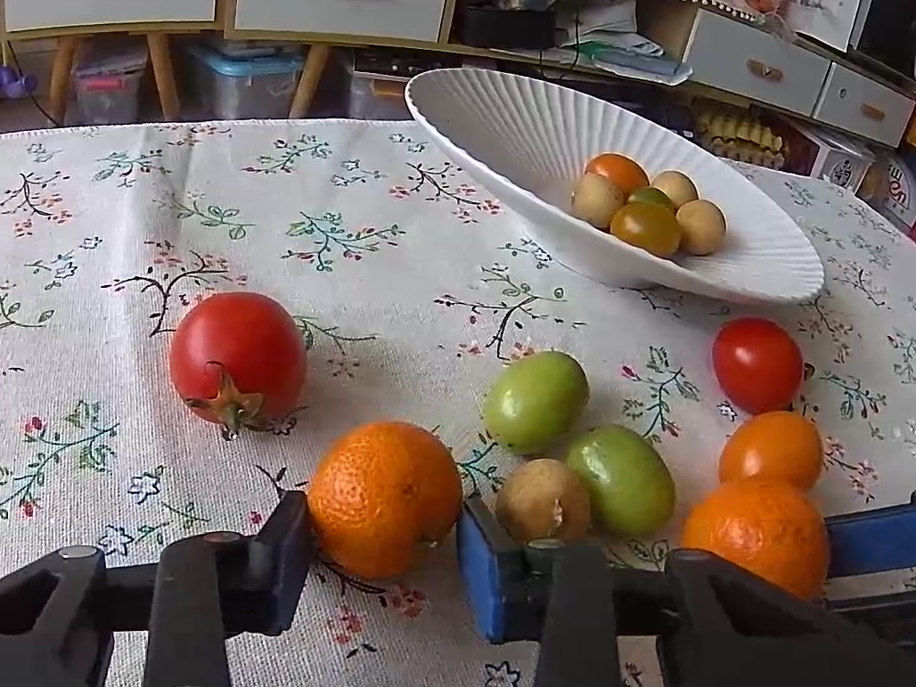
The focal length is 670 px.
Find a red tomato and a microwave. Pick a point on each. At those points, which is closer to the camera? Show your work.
Red tomato: pixel (236, 349), depth ≈ 16.9 cm
Microwave: pixel (850, 4), depth ≈ 112.4 cm
Depths: 16.9 < 112.4
Closer to the camera: red tomato
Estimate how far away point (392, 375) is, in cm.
21.0
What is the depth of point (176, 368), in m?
0.17
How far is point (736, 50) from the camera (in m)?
1.16
